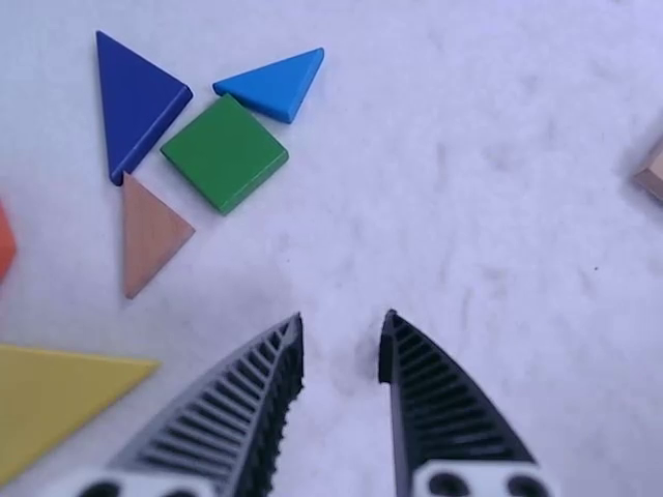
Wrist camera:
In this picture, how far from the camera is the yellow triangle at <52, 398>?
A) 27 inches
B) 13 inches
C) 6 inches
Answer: C
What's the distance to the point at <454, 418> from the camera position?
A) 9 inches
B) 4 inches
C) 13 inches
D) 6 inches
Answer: B
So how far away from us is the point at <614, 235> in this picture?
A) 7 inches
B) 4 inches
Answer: A
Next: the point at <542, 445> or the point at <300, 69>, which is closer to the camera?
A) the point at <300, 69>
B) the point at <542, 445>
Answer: B
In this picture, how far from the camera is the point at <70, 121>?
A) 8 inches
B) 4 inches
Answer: A
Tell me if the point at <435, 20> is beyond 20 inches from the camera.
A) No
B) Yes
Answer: A
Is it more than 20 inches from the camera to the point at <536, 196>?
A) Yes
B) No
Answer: B
